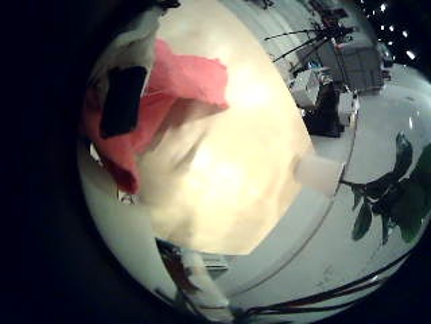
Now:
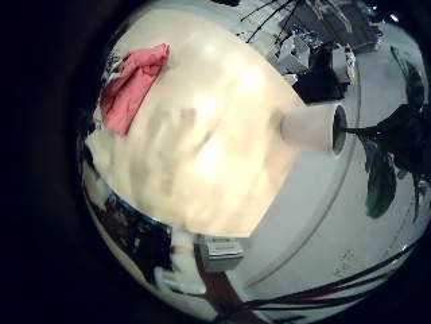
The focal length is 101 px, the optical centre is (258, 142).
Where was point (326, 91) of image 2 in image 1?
[326, 128]
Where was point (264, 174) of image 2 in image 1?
[274, 205]
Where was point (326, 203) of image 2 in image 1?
[312, 228]
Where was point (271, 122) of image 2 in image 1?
[291, 164]
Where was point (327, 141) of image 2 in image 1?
[332, 190]
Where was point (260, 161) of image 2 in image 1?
[275, 195]
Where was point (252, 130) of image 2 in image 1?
[276, 171]
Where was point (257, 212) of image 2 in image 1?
[260, 234]
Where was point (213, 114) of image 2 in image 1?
[252, 156]
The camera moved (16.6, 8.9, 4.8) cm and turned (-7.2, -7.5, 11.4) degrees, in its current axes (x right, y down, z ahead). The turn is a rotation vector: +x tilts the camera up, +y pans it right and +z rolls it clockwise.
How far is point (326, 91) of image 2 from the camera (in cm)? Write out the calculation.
Match in image 1: (326, 128)
Lens distortion: too large to triangulate
Depth by eye ≈ 91.9 cm
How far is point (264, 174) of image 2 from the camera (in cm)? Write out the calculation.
Match in image 1: (274, 205)
Lens distortion: too large to triangulate
Depth by eye ≈ 41.0 cm
